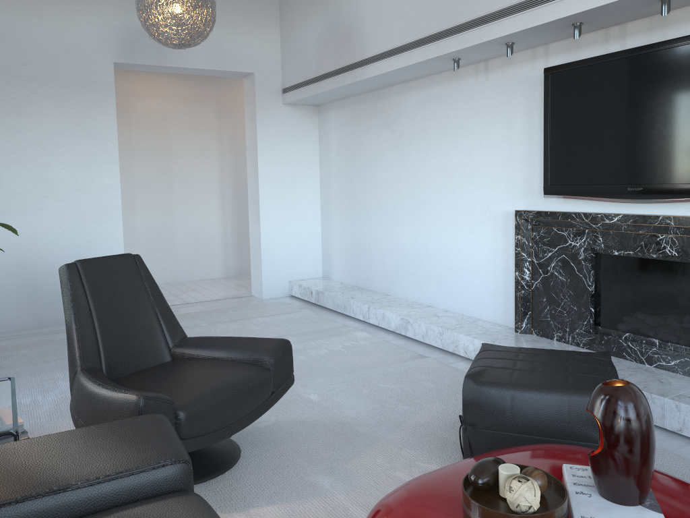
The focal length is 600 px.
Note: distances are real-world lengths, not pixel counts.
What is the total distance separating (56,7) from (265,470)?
4.21 meters

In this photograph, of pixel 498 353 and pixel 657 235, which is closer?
pixel 498 353

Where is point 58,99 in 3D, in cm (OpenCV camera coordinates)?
(-233, -110, 484)

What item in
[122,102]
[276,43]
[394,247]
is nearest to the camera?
[394,247]

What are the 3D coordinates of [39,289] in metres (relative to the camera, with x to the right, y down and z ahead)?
(-2.49, 0.44, 4.86)

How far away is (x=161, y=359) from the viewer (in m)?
2.62

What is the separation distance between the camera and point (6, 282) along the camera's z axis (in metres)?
4.74

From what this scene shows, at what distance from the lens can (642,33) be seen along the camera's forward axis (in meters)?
2.97

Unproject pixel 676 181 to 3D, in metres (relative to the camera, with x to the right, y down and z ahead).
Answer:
(1.52, -0.24, 2.75)

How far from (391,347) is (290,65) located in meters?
2.95

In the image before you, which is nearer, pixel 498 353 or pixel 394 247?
pixel 498 353

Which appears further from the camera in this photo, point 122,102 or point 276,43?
point 122,102

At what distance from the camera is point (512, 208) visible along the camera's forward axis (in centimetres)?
380

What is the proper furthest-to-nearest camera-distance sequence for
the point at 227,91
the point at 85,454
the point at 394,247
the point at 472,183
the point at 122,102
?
the point at 227,91
the point at 122,102
the point at 394,247
the point at 472,183
the point at 85,454

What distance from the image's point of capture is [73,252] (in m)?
4.97

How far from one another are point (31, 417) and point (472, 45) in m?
3.07

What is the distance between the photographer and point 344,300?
499 centimetres

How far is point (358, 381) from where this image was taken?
132 inches

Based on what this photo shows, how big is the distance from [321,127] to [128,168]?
90.8 inches

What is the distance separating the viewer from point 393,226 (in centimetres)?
497

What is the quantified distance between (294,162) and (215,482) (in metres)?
4.04

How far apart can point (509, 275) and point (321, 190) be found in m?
2.66

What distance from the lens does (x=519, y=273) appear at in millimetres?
3685
